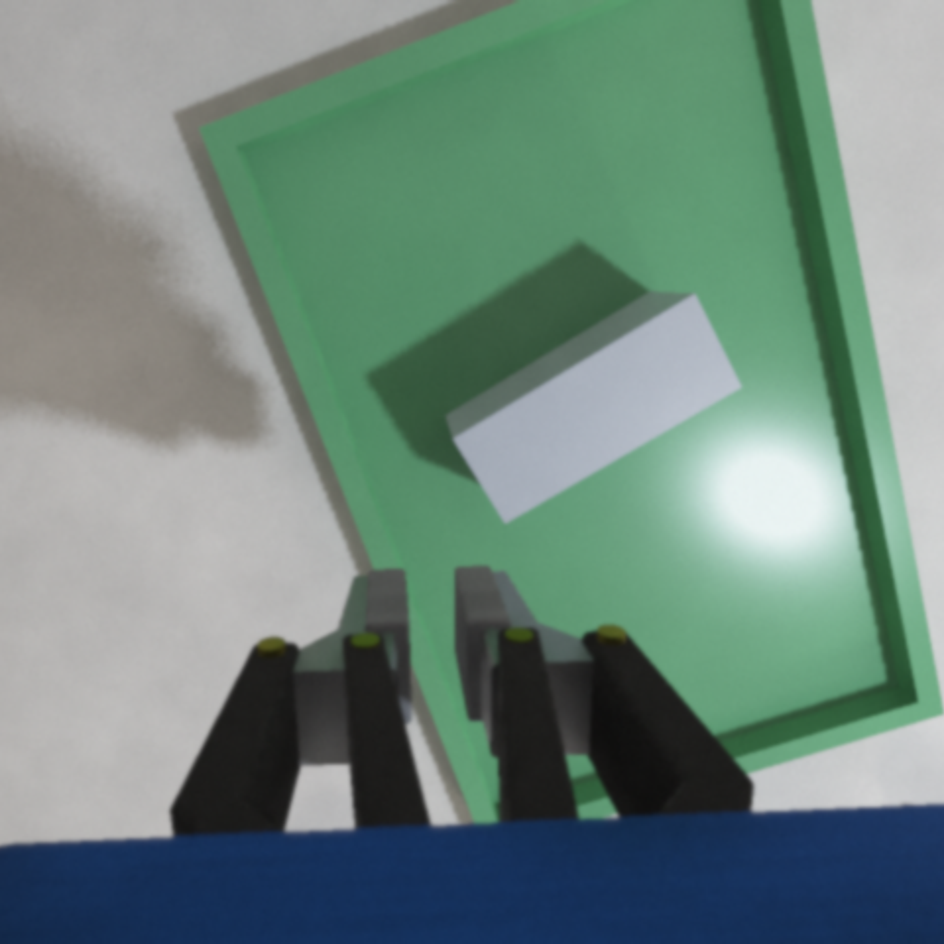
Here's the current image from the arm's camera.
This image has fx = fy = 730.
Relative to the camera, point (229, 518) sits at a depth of 23.3 centimetres.
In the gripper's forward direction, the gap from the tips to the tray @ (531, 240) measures 7.8 centimetres.
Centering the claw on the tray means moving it 3.3 centimetres to the right and 7.8 centimetres up.
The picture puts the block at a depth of 18.7 centimetres.
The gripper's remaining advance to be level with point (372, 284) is 7.9 centimetres.
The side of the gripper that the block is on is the right.
